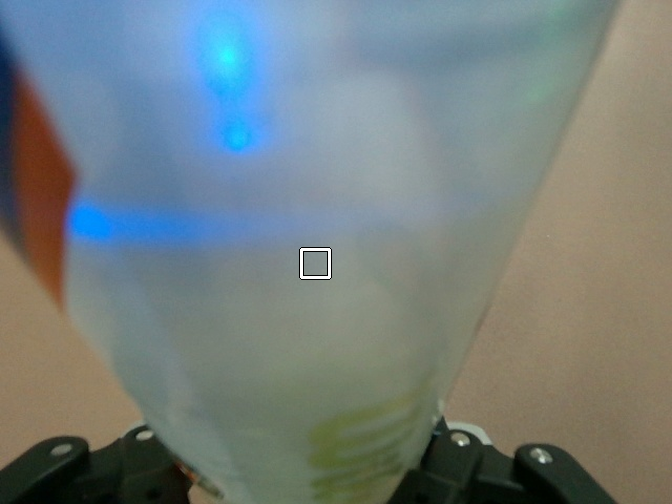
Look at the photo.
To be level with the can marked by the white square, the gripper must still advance two centimetres.
